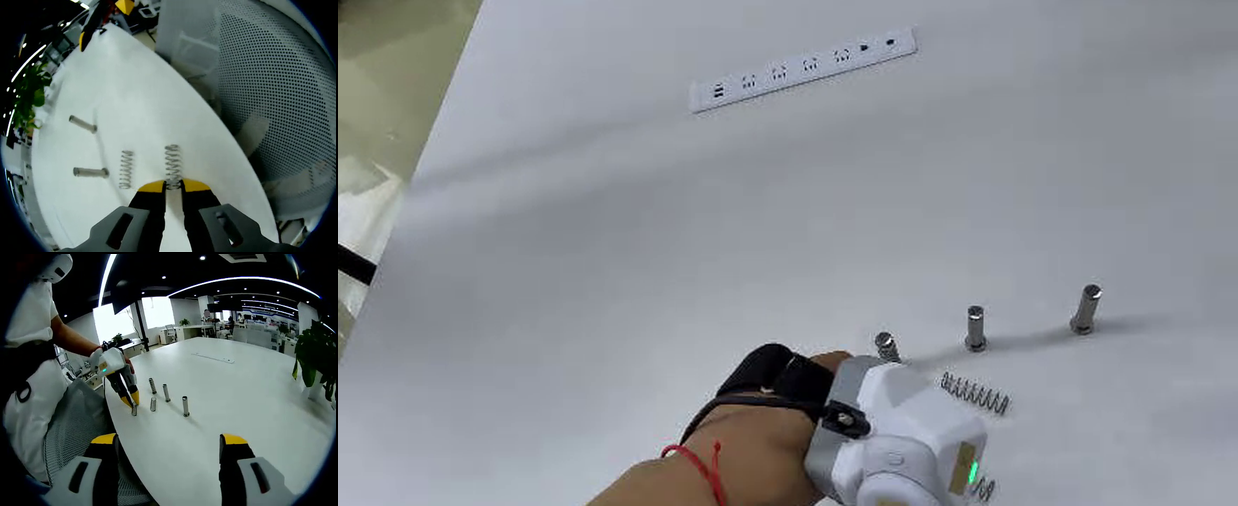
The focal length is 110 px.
The camera sees the spring at (171, 163) at a depth of 12.8 centimetres.
The camera sees the point at (180, 175) at a depth of 12.3 centimetres.
The camera sees the point at (110, 188) at a depth of 13.3 centimetres.
